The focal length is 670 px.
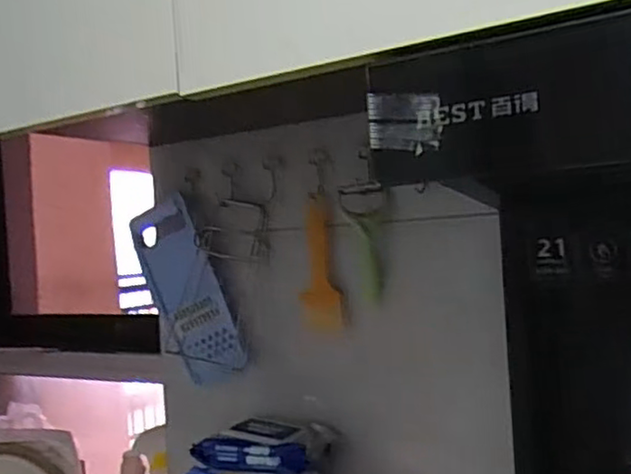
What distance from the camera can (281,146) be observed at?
86.4 centimetres

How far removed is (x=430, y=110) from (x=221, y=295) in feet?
1.848

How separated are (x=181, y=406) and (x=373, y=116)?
663mm

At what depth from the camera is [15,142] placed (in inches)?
60.89

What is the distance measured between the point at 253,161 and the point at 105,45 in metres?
0.981

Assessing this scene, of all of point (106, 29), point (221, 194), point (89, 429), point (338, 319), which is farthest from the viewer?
point (106, 29)

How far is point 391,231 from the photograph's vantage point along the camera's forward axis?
0.804 m

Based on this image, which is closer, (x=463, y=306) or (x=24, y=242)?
(x=463, y=306)

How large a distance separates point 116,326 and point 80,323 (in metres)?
0.128

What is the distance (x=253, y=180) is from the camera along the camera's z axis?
35.24 inches

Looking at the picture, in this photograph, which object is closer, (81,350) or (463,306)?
(463,306)

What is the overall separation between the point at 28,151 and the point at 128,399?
2.158 feet

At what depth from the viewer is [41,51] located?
61.73 inches

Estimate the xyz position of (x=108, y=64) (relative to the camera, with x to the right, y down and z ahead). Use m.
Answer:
(-0.534, -0.443, 1.712)

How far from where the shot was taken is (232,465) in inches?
31.18

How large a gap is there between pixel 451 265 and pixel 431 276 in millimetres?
28

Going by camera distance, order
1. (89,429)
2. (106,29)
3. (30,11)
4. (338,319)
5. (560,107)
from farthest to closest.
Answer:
1. (106,29)
2. (30,11)
3. (89,429)
4. (560,107)
5. (338,319)

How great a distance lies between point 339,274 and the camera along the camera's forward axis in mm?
826

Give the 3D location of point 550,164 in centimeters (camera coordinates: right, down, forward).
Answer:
(42.9, -13.3, 121.6)

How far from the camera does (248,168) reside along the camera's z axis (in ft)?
2.969

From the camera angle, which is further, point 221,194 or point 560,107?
point 560,107

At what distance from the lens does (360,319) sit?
2.694ft

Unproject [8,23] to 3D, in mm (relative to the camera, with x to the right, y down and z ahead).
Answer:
(-684, -475, 1482)
